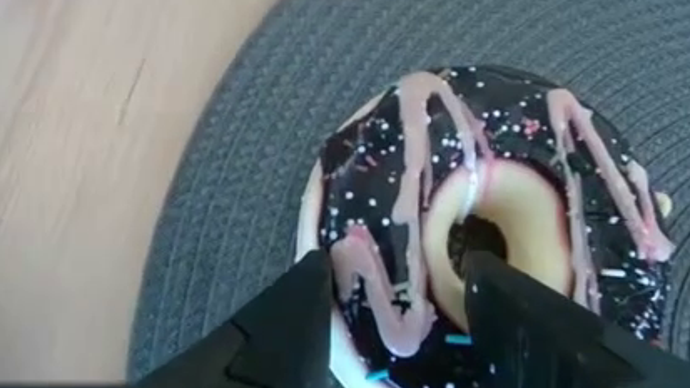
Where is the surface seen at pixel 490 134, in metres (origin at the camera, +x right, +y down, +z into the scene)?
(0.029, -0.012, 0.108)

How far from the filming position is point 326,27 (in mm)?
144

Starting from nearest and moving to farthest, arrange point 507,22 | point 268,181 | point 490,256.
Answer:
point 490,256 < point 268,181 < point 507,22

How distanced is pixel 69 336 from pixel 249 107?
0.066 meters

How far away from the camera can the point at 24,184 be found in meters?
0.122

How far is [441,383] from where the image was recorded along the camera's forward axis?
0.329ft

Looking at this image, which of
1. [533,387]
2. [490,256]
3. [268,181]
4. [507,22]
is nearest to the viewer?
[533,387]

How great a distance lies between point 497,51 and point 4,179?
0.418ft

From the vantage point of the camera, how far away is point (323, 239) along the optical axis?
0.351 feet

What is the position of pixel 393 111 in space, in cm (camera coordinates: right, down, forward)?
(1.0, -1.6, 10.9)

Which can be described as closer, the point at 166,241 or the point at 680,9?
the point at 166,241

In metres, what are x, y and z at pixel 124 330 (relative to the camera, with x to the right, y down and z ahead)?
(-0.048, 0.030, 0.118)

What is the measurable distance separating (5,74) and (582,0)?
0.156m

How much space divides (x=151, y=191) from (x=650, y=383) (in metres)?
0.105

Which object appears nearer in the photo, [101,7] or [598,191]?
[598,191]

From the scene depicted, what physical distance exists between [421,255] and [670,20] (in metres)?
0.123

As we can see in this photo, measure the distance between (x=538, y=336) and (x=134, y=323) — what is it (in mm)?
85

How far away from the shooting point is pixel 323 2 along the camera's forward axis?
0.477ft

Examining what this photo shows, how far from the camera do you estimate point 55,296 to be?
0.385ft

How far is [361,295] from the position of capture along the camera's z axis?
102 millimetres

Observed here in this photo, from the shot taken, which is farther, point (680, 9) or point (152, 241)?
point (680, 9)

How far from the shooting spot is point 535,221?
10.9 cm

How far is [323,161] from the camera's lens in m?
0.115
